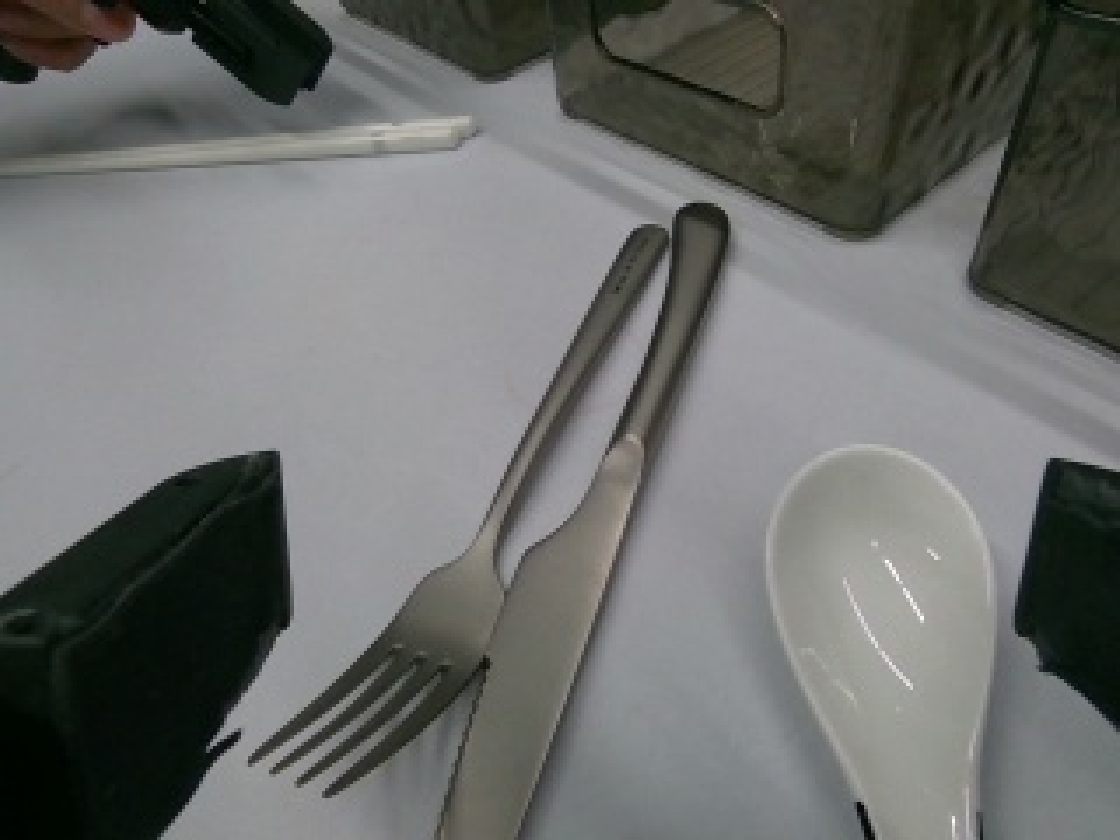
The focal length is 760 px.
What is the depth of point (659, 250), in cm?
24.0
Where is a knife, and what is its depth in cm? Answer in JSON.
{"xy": [554, 593], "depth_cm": 16.5}
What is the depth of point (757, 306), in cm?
21.9
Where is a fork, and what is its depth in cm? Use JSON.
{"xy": [421, 659], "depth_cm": 15.7}
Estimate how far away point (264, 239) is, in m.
0.278
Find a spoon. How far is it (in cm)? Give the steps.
Pixel: (880, 551)
Edge pixels: (785, 644), (992, 644)
Apparent span = 992 - 785 = 207 px
True span ~ 3.6 cm
Depth = focal length * true span / apparent span = 760 * 3.6 / 207 = 13.2 cm
